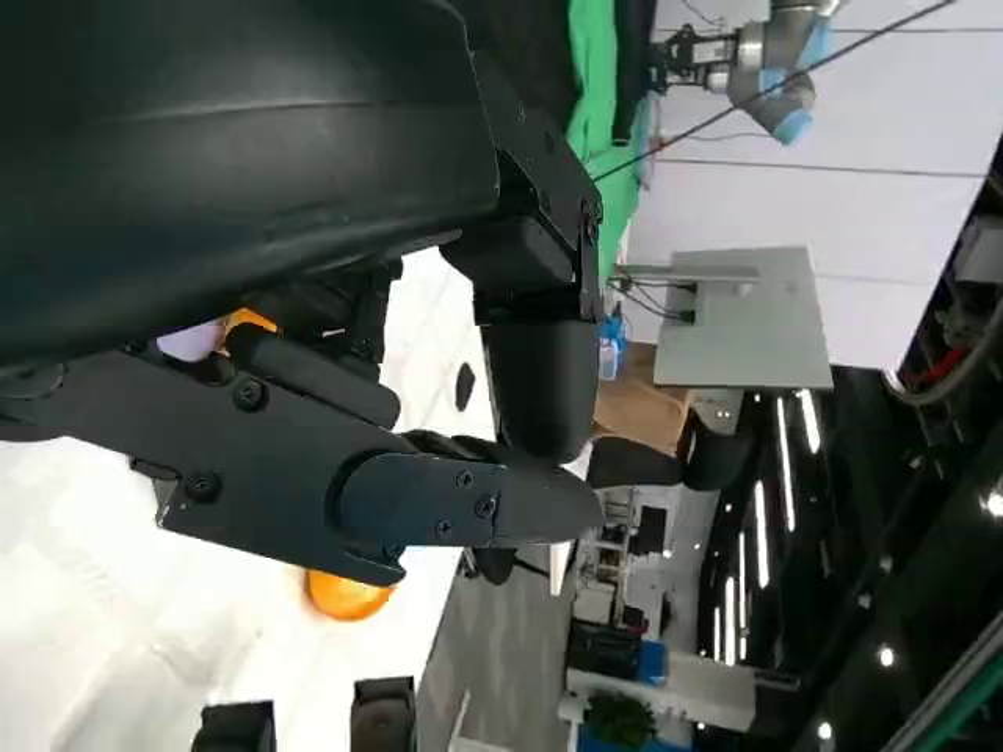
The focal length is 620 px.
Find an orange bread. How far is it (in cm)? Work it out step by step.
Location: (348, 596)
Edge pixels: (304, 591), (382, 606)
Size in pixels = sqrt((382 - 304)**2 + (606 - 591)**2) = 79 px
Actual size ~ 5.4 cm
Distance from the camera = focal length * actual size / size in pixels = 620 * 5.4 / 79 = 42.4 cm
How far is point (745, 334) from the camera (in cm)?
134.0
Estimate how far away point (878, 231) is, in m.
2.013
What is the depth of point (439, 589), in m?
0.694
